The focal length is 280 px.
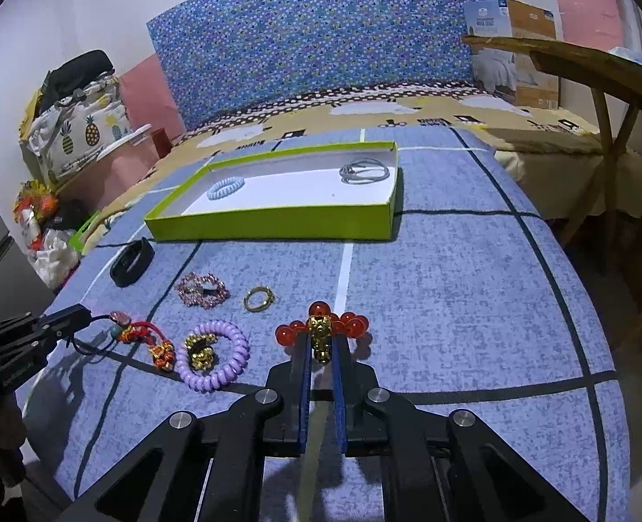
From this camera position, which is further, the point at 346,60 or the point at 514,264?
the point at 346,60

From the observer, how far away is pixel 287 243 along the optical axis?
0.24m

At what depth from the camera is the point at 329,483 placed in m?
0.10

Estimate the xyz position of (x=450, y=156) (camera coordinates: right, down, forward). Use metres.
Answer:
(0.169, -0.138, 0.317)

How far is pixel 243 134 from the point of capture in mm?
945

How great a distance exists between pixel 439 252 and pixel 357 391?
14.7 centimetres

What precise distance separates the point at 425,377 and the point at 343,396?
74 millimetres

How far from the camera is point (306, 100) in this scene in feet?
3.99

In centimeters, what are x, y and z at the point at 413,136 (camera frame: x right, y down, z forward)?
(14.5, -19.5, 38.6)

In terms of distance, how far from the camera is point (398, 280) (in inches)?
7.15

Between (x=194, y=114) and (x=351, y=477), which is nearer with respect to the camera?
(x=351, y=477)

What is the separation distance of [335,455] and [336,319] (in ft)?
0.23

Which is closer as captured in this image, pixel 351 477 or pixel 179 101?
pixel 351 477

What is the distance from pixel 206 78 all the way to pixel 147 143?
1.690 ft

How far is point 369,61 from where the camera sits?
1135mm

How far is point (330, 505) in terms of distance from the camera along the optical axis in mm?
86

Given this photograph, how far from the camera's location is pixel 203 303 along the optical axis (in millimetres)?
198
